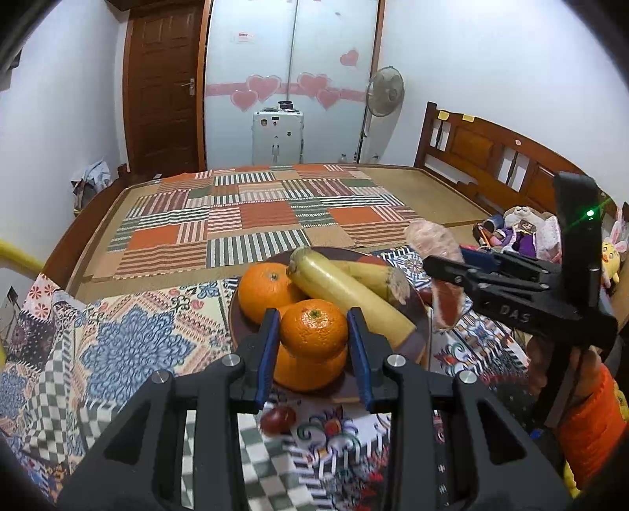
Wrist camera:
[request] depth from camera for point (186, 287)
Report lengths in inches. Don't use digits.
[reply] Ten inches
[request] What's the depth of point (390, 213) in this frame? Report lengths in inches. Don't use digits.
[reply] Thirty-five inches
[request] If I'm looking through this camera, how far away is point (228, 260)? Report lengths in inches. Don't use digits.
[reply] Twenty-three inches
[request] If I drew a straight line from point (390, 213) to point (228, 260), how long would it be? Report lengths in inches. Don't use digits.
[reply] Twenty-four inches
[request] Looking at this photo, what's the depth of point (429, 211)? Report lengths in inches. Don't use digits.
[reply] Thirty-eight inches
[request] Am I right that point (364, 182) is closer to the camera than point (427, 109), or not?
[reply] Yes
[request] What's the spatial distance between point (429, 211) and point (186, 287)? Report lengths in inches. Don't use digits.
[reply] Thirty-nine inches
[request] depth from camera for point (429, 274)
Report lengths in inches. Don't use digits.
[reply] Seven inches
